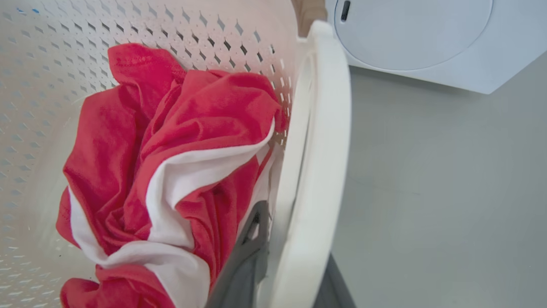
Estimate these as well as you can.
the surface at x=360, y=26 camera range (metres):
0.21
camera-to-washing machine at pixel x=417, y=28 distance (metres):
0.20
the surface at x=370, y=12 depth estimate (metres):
0.20
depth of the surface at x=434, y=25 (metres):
0.19
